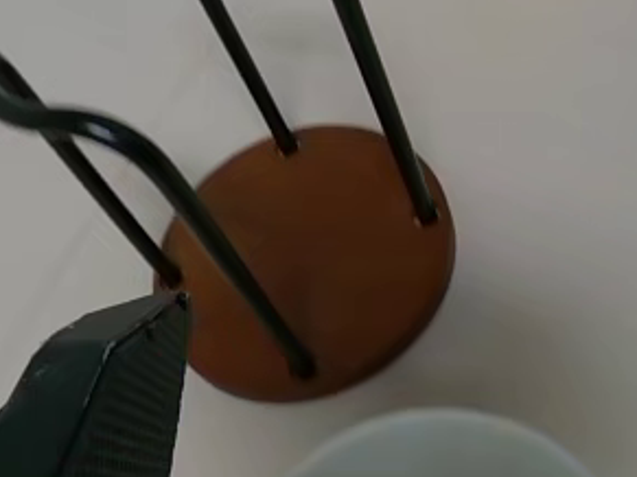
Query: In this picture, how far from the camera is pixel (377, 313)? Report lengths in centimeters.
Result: about 27.3 centimeters
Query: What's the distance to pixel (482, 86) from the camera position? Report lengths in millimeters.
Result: about 321 millimeters
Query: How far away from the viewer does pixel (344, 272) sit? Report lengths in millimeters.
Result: about 285 millimeters
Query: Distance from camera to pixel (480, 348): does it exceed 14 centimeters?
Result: yes
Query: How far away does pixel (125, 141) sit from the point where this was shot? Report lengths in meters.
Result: about 0.178 meters
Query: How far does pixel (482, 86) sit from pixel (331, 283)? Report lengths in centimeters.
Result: about 9.9 centimeters
